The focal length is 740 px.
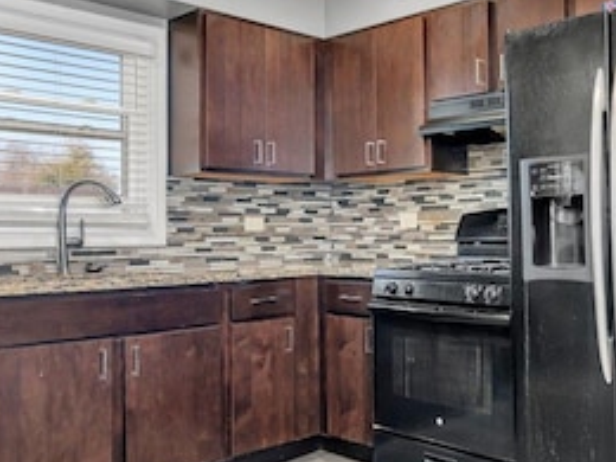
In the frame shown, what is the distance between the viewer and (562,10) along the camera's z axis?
2975 millimetres

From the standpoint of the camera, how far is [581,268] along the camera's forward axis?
226 cm

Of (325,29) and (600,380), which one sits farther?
(325,29)

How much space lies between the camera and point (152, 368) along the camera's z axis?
3.15 meters

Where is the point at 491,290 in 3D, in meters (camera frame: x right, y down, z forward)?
(0.69, 0.22, 2.68)

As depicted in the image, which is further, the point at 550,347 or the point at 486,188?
the point at 486,188

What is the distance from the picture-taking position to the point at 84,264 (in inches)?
142

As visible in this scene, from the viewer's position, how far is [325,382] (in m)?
3.66

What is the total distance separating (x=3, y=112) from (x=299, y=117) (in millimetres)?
1383

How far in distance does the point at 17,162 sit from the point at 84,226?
38 cm

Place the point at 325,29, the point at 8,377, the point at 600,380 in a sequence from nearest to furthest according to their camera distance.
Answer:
the point at 600,380 → the point at 8,377 → the point at 325,29

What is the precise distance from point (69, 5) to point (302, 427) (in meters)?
2.24

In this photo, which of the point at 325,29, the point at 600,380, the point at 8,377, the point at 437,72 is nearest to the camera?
the point at 600,380

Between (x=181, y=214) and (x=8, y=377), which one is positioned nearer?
(x=8, y=377)

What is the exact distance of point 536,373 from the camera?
2381 mm

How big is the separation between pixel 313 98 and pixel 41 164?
140 centimetres

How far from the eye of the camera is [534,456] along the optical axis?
239 centimetres

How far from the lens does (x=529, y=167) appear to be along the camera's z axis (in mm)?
2420

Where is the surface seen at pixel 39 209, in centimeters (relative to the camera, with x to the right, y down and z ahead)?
(-116, -9, 353)

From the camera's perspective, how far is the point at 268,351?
3.52 meters

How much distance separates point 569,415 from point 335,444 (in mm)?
1635

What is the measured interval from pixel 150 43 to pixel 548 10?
6.47 ft

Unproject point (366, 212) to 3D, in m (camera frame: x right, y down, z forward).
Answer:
(0.36, -0.11, 4.31)
